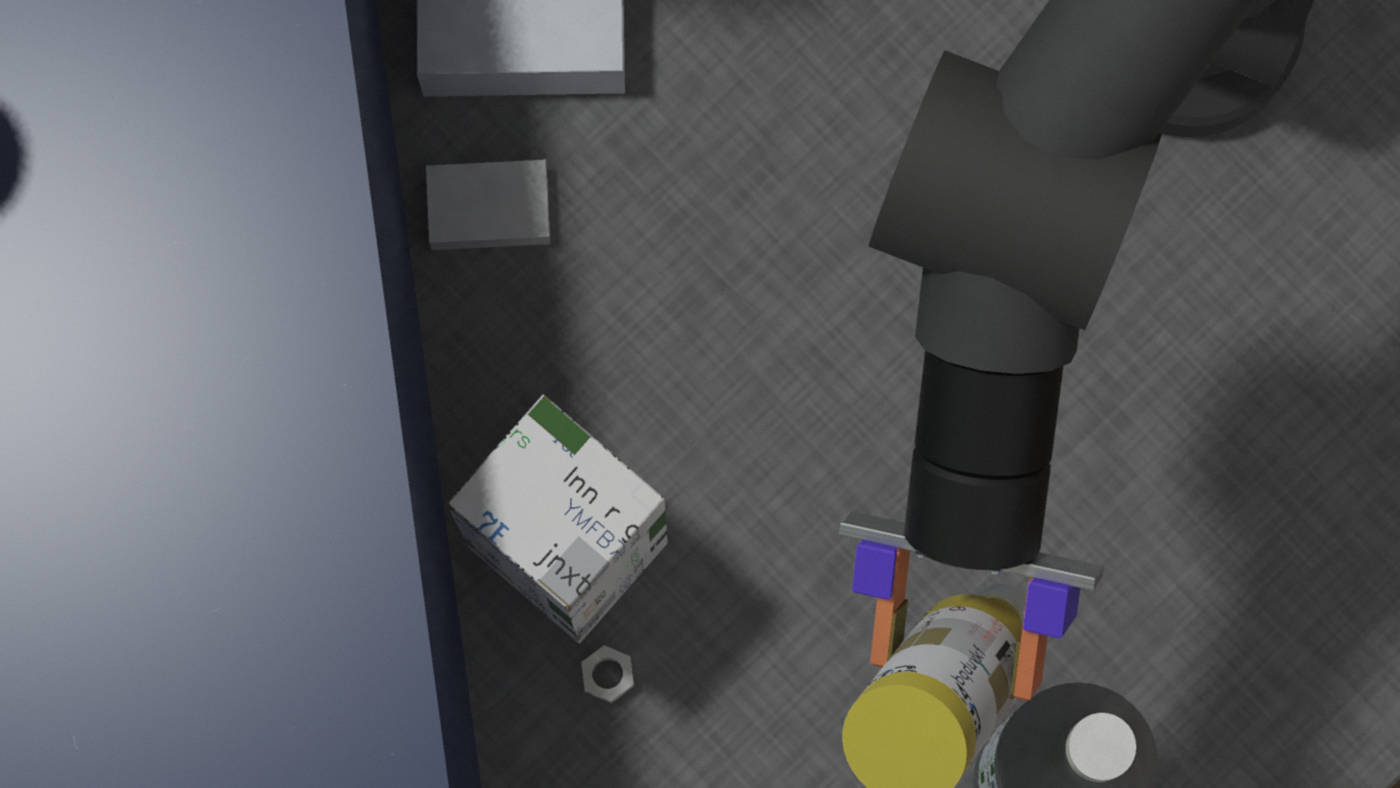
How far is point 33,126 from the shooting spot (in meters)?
1.829

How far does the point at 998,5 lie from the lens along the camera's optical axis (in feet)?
7.075

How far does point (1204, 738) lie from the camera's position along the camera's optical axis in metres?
2.097

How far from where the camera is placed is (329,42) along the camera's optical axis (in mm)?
1835

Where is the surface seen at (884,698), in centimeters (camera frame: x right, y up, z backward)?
(7.9, -13.0, -170.9)

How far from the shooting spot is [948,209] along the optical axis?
5.449 ft

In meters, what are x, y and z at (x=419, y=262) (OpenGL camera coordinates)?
(-0.150, 0.070, -2.135)

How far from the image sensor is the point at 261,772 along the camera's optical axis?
1784mm

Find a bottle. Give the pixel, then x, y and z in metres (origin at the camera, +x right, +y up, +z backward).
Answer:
(938, 693), at (0.102, -0.128, -1.704)

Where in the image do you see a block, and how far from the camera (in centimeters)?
(488, 204), 211.8 centimeters

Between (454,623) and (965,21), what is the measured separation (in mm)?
430

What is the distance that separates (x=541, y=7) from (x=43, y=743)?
1.714 feet

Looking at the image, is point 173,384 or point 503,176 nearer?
point 173,384

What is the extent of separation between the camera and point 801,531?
6.933ft

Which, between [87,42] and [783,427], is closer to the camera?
[87,42]

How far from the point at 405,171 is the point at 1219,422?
0.455 metres

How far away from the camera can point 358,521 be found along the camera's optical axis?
5.910ft

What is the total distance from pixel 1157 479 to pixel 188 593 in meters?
0.573
